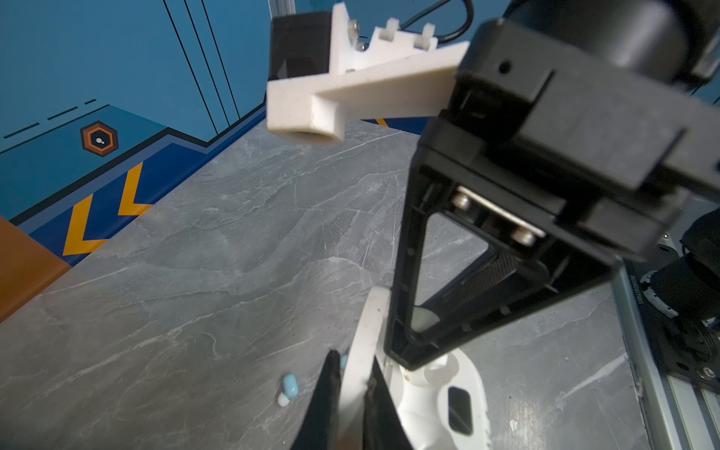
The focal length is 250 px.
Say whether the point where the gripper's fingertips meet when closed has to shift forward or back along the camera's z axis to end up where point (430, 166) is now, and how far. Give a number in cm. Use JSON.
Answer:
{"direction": "back", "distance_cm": 1.7}

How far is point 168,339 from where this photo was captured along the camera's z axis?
0.985 feet

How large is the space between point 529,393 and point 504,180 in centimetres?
30.8

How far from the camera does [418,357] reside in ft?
0.346

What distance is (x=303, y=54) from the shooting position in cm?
10.0

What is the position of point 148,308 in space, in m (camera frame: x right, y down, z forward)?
(-0.260, 0.106, 0.324)

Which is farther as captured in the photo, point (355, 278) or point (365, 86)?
point (355, 278)

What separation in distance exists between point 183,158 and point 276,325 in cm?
38.4

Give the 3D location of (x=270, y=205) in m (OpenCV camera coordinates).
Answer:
(-0.140, -0.024, 0.442)

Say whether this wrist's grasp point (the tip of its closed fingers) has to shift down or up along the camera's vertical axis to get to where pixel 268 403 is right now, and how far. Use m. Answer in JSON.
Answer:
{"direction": "down", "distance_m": 0.127}

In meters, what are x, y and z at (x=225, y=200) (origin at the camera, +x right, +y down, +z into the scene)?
(-0.222, -0.032, 0.448)

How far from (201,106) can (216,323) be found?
403 mm

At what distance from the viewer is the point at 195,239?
15.46 inches

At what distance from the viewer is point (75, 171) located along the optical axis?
1.170ft

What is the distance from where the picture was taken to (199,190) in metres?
0.464

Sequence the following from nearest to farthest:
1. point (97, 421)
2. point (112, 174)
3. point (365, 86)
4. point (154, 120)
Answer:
point (365, 86), point (97, 421), point (112, 174), point (154, 120)

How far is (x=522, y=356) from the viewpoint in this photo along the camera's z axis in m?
0.293

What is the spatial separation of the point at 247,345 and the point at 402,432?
0.286 metres

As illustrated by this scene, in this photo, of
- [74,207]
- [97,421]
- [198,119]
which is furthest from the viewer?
[198,119]

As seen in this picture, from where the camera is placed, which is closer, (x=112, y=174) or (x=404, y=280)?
(x=404, y=280)

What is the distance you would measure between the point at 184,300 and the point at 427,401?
337mm

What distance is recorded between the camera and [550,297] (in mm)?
79

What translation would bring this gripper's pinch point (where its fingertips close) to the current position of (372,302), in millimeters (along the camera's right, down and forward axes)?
(10, -18, 13)

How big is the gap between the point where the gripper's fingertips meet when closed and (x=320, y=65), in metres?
0.107

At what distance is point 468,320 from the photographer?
9.4 centimetres

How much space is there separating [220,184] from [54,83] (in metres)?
0.226

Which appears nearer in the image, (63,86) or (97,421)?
(97,421)
